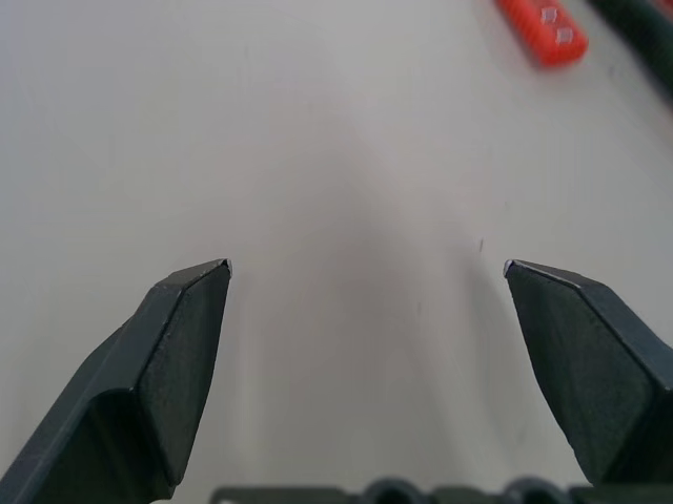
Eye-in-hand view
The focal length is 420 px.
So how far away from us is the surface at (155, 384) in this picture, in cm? 6 centimetres
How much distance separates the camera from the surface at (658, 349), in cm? 6 centimetres
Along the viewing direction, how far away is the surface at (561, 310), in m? 0.08 metres
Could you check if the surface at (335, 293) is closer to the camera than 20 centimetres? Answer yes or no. yes
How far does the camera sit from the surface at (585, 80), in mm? 150 millimetres
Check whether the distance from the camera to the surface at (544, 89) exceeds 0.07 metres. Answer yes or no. yes
